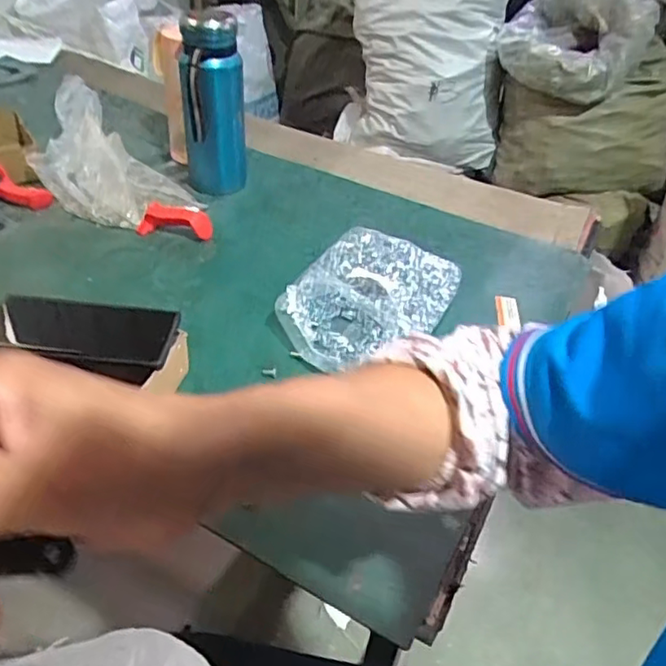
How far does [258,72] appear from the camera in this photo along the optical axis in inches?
58.35

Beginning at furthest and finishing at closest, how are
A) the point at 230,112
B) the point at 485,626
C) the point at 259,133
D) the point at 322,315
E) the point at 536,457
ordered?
the point at 485,626 → the point at 259,133 → the point at 230,112 → the point at 322,315 → the point at 536,457

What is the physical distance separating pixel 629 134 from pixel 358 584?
1482mm

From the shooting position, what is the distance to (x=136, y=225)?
73.0cm

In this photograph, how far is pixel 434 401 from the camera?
306mm

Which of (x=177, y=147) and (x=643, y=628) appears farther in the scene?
(x=643, y=628)

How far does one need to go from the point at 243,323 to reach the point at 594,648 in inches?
41.07

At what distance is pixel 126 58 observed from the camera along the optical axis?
3.825ft

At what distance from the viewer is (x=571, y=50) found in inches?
59.83

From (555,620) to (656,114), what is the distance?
1173 mm

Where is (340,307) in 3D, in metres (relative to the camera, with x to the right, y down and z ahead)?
(0.009, -0.029, 0.696)

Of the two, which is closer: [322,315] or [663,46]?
[322,315]

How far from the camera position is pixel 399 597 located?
1.500 feet

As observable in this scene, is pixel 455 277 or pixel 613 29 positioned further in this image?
pixel 613 29

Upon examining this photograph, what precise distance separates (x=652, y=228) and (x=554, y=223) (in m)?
0.914

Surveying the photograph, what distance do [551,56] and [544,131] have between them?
0.605ft

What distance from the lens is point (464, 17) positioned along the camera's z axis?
1.327 meters

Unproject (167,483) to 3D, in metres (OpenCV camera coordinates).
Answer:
(-0.057, 0.052, 0.213)

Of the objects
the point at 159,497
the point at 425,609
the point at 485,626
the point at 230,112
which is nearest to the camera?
the point at 159,497

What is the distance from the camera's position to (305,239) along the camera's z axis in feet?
2.654

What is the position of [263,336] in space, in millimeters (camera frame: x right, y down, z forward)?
(-73, 4, 646)

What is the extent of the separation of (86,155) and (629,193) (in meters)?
1.532

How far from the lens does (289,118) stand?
2.361 m
